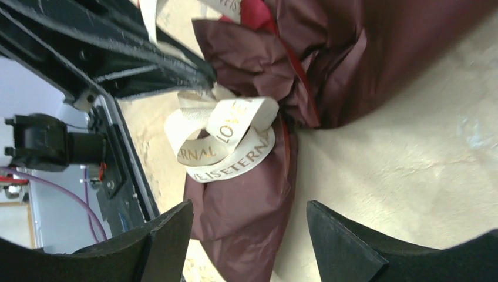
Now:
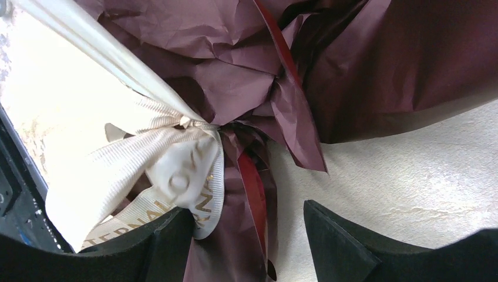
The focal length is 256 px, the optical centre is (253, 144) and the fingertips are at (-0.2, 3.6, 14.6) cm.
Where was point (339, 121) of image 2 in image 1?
[342, 111]
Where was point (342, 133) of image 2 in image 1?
[343, 117]
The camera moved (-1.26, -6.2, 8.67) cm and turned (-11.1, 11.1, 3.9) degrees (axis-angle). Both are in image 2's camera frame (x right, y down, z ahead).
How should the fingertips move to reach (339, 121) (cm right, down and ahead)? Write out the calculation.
Same point in image 1: (342, 111)
Lens distortion: small
Without the rotation = (342, 111) rotated by (11.1, -11.1, -3.9) degrees = (288, 57)
Parallax in y = 57 - 121 = -64 px
Pixels from centre = 57 - 144 = -87 px
Depth = (focal length × move down - pixels from centre × move ahead) / parallax = (256 × (-6.2) - (-87) × 8.67) / (-64) = (-1587.2 - (-754.29)) / (-64) = -832.91 / (-64) = 13.0 cm
Right of the camera = (x - centre x) × depth / focal length = (339 - 253) × 13.0 / 256 = 4.4 cm
Down from the camera = (y - centre y) × depth / focal length = (121 - 144) × 13.0 / 256 = -1.2 cm
From the fingertips = (right, down, depth) - fingertips = (4.4, -1.2, 13.0) - (-0.2, 3.6, 14.6) = (4.6, -4.8, -1.6) cm
Between the fingers? no
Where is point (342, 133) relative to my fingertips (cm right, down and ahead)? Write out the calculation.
Same point in image 1: (343, 117)
Lens distortion: small
Without the rotation = (343, 117) rotated by (11.1, -11.1, -3.9) degrees = (289, 63)
Parallax in y = 63 - 133 = -70 px
Pixels from centre = 63 - 144 = -81 px
Depth = (focal length × move down - pixels from centre × move ahead) / parallax = (256 × (-6.2) - (-81) × 8.67) / (-70) = (-1587.2 - (-702.27)) / (-70) = -884.93 / (-70) = 12.6 cm
Right of the camera = (x - centre x) × depth / focal length = (342 - 253) × 12.6 / 256 = 4.4 cm
Down from the camera = (y - centre y) × depth / focal length = (133 - 144) × 12.6 / 256 = -0.5 cm
From the fingertips = (right, down, depth) - fingertips = (4.4, -0.5, 12.6) - (-0.2, 3.6, 14.6) = (4.6, -4.1, -2.0) cm
Between the fingers? no
